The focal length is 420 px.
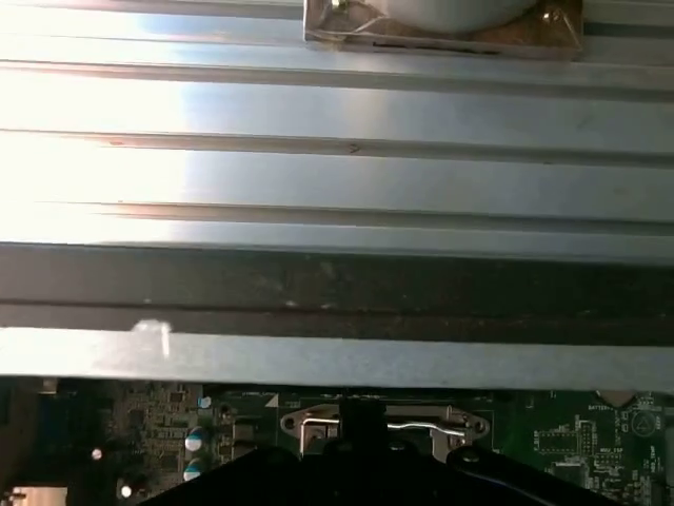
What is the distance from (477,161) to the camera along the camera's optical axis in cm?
23.9

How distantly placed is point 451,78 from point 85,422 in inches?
10.45

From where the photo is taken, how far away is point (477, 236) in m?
0.23

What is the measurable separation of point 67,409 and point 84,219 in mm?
99

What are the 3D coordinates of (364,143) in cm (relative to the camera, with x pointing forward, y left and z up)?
(23.9, -1.7, 6.5)

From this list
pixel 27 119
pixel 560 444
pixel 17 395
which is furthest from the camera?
pixel 27 119

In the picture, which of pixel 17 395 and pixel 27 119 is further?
pixel 27 119

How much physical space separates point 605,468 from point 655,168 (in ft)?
0.56

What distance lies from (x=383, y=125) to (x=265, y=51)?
0.263 ft

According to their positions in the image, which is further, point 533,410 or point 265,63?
point 265,63

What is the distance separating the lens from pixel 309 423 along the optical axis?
20.1 cm

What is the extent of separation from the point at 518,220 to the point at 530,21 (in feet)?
0.38

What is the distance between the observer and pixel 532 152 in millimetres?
240

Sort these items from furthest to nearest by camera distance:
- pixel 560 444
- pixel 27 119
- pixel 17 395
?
1. pixel 27 119
2. pixel 560 444
3. pixel 17 395

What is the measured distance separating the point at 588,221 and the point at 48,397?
11.62 inches

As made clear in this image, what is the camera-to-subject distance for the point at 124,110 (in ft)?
0.77

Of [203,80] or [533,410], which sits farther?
[203,80]

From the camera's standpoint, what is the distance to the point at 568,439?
0.21m

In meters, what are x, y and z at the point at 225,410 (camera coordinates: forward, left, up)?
(0.203, 0.053, -0.074)

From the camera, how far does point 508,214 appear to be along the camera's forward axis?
234 millimetres

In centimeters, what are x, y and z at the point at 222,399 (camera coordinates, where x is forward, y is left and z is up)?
(20.3, 5.4, -6.9)

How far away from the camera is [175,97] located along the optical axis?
9.26 inches

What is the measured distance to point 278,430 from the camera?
203mm
